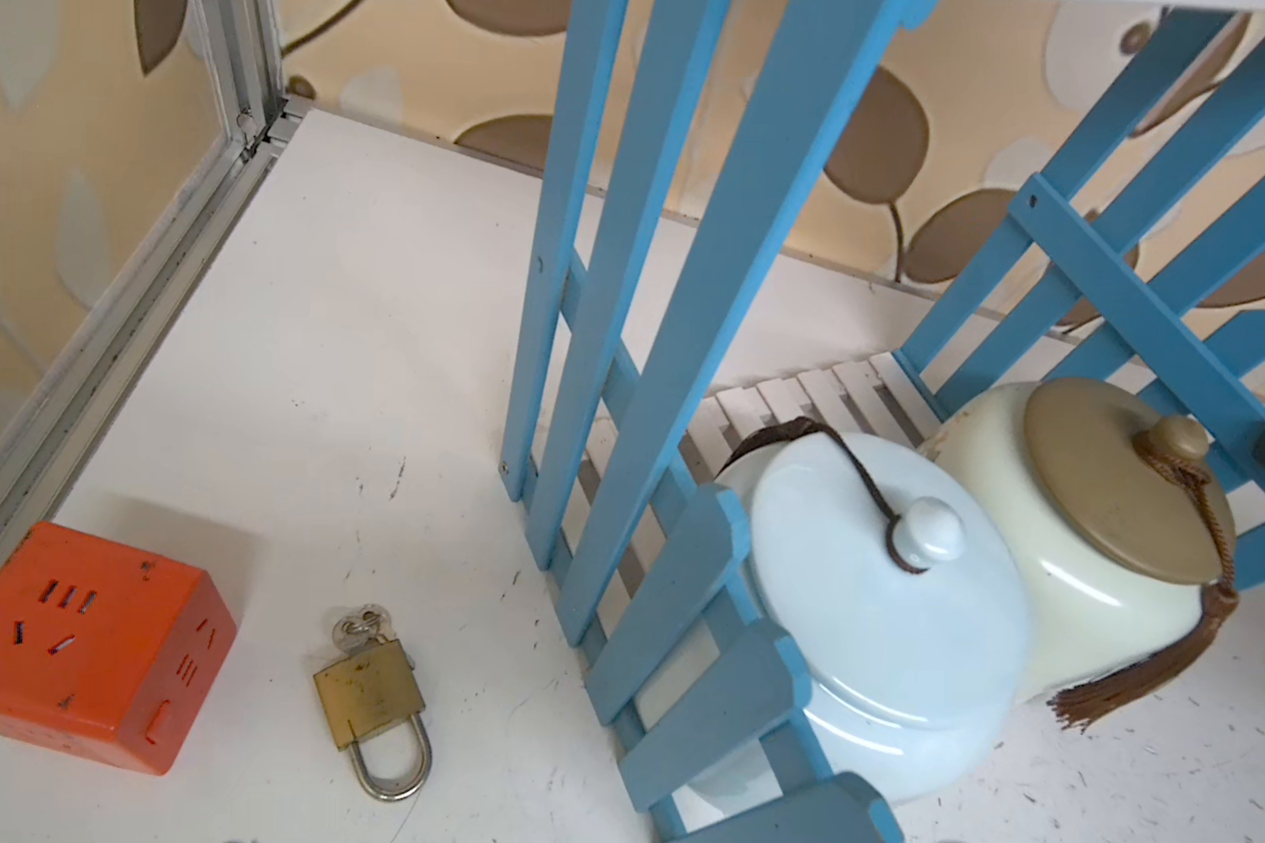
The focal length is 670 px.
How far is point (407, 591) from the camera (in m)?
0.31
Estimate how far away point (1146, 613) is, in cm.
23.6
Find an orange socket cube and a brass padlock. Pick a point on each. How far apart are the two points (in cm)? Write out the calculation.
Orange socket cube: at (88, 649), depth ≈ 21.5 cm
Brass padlock: at (368, 695), depth ≈ 27.4 cm
Offset in the image plane ≈ 7.6 cm
Depth offset = 27.4 - 21.5 = 5.9 cm
Distance = sqrt(offset in the image plane^2 + depth offset^2) = sqrt(7.6^2 + 5.9^2) = 9.6 cm
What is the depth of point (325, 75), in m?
0.48
